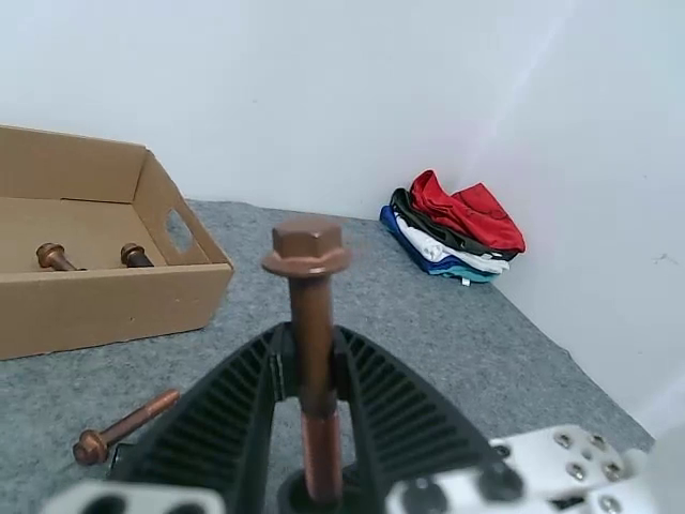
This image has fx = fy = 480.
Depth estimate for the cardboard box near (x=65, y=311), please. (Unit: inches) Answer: 12.0 inches
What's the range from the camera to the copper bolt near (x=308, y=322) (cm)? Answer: 11.7 centimetres
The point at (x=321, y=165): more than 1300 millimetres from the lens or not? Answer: nope
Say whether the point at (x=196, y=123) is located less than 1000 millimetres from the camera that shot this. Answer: yep
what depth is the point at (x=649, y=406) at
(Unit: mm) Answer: 611 millimetres
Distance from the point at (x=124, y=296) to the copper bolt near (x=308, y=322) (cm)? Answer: 25.1 centimetres
